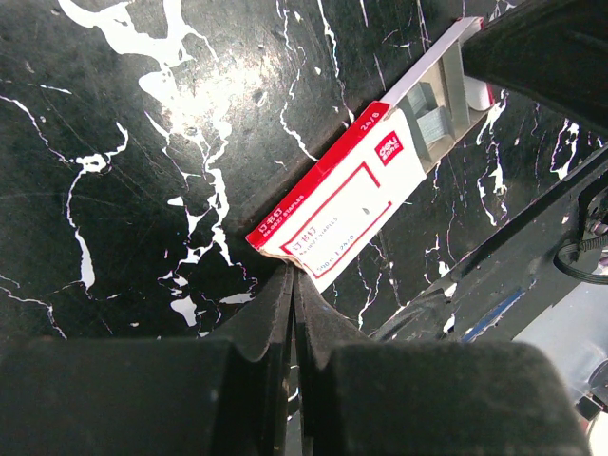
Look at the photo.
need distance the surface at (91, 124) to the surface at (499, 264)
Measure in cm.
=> 25.0 cm
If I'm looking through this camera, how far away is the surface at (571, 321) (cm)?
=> 38.0 cm
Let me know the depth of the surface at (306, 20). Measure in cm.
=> 11.2 cm
